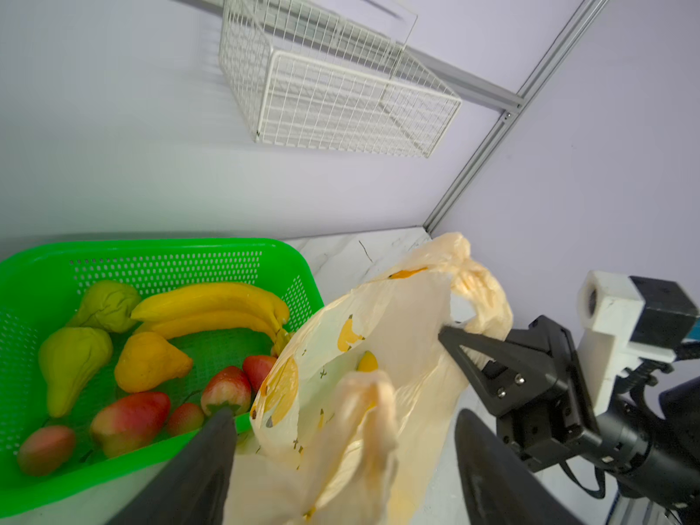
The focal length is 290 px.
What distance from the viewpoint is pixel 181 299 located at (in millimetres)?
403

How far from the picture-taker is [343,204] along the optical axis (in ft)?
2.281

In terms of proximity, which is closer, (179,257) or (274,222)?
(179,257)

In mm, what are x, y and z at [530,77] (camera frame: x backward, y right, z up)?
(-688, 424, 407)

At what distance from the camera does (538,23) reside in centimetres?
58.0

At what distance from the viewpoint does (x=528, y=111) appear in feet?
2.379

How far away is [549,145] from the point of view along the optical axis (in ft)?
2.294

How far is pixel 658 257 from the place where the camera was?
58.2cm

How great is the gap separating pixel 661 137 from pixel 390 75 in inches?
21.08

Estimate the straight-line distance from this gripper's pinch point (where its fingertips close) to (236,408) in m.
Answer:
0.331

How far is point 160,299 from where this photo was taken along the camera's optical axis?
38.8 cm

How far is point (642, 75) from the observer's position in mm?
568

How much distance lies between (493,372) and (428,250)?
11.7 cm

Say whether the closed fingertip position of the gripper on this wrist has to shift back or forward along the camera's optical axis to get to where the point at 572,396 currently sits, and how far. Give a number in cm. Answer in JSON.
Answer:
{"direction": "forward", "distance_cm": 11.5}

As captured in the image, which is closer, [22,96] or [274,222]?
[22,96]

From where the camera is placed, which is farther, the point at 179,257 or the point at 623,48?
the point at 623,48

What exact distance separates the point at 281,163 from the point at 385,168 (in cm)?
25.6

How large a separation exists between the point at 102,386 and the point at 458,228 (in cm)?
87.3

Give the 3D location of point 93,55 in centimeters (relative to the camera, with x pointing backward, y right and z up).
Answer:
(-31.2, -27.5, 20.8)

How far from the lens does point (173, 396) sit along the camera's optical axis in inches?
15.13

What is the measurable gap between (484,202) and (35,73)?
88.9 cm

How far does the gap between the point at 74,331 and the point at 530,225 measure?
0.892 meters

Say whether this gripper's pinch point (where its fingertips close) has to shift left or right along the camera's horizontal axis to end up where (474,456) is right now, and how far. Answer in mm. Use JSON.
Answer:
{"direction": "right", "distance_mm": 36}

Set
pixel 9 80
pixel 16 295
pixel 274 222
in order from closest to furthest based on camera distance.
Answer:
1. pixel 9 80
2. pixel 16 295
3. pixel 274 222

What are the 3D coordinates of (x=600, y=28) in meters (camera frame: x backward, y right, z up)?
(-0.604, 0.517, 0.451)

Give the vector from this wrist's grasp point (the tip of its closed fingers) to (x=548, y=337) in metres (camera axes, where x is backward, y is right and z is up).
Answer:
(-0.143, 0.160, -0.006)

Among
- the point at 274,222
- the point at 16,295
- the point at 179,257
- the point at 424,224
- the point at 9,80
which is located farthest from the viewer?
the point at 424,224
